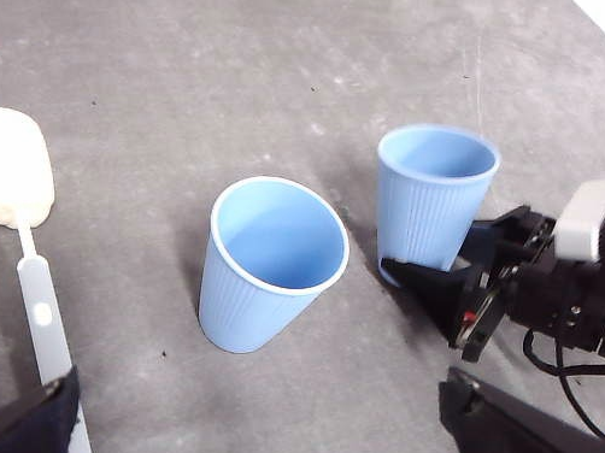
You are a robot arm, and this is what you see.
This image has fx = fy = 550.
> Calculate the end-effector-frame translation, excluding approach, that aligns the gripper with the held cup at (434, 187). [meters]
I'd say 0.115 meters to the right and 0.000 meters up.
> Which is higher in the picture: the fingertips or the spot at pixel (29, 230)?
In the picture, the spot at pixel (29, 230) appears higher than the fingertips.
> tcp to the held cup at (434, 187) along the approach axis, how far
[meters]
Approx. 0.250 meters.
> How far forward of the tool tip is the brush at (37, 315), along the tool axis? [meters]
Around 0.193 meters forward.
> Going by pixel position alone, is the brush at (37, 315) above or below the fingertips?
The brush at (37, 315) appears above the fingertips in the image.
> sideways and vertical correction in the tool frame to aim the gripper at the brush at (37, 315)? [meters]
The sideways and vertical offset from the gripper's axis to the brush at (37, 315) is 0.138 meters to the left and 0.068 meters down.
